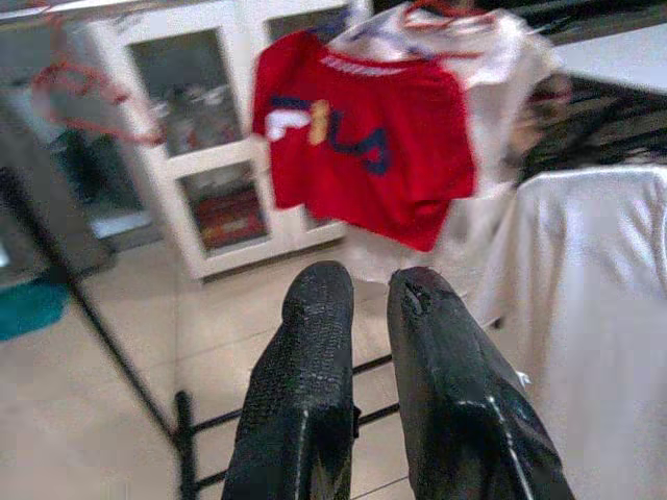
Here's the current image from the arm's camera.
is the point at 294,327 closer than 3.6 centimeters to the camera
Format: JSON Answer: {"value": false}
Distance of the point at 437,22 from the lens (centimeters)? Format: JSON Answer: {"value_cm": 64.4}
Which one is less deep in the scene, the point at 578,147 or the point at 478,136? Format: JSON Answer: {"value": "point at 478,136"}
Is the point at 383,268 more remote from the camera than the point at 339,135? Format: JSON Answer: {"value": true}
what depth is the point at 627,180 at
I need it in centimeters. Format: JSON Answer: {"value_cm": 37.8}
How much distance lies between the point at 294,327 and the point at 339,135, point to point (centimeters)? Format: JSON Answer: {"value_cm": 68.4}
